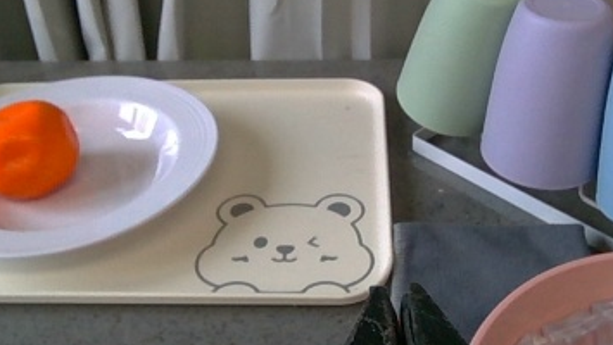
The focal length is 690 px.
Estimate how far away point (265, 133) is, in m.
0.575
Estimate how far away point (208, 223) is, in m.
0.477
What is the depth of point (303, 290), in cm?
42.0
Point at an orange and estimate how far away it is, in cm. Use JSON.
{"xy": [21, 147], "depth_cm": 46.9}
